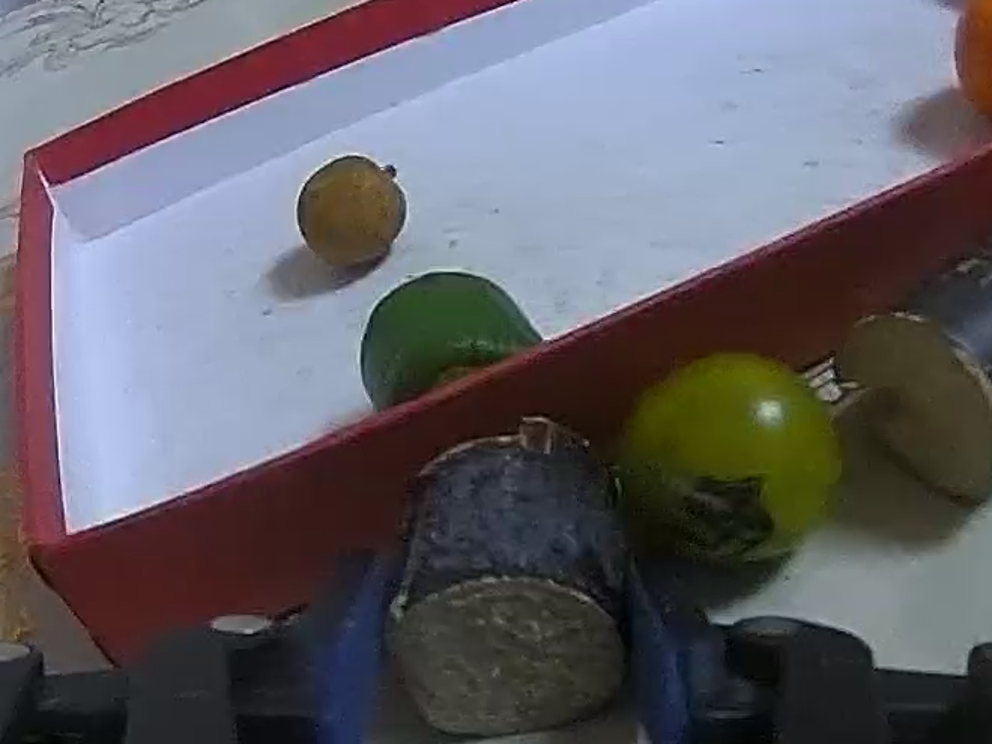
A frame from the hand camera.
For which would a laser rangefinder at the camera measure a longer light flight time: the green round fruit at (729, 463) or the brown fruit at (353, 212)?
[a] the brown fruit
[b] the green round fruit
[a]
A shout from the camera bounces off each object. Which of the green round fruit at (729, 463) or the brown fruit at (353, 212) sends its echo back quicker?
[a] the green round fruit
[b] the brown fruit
[a]
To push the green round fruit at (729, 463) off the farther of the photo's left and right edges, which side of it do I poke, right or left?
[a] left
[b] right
[b]
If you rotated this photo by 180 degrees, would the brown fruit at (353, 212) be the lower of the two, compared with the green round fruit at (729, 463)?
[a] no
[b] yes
[b]
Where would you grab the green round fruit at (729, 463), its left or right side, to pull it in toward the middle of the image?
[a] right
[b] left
[b]
